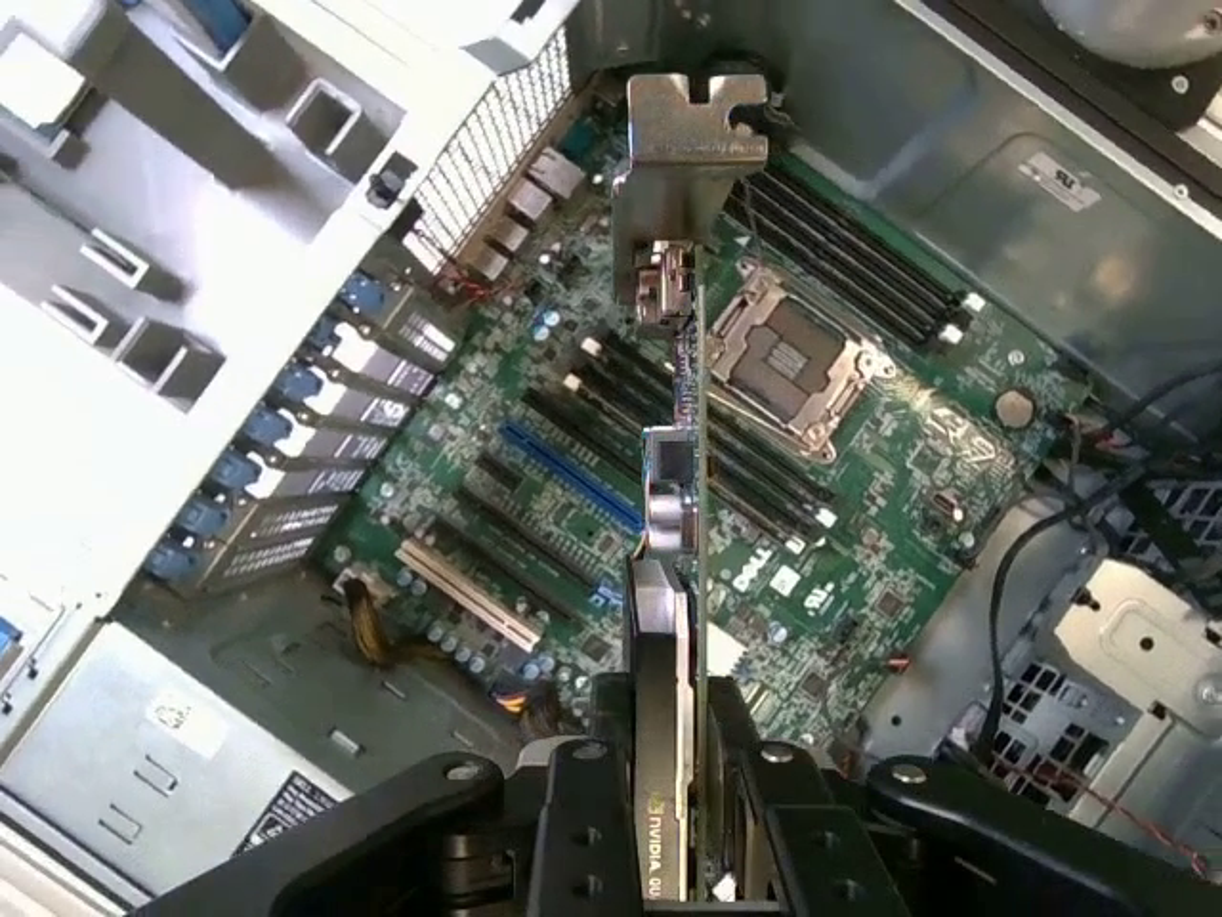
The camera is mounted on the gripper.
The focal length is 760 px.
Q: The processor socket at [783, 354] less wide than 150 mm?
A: Yes
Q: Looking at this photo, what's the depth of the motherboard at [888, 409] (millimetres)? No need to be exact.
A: Approx. 397 mm
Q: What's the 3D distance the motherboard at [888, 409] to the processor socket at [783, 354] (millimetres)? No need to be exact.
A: Approx. 63 mm
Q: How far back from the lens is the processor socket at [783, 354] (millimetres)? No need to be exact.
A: Approx. 396 mm
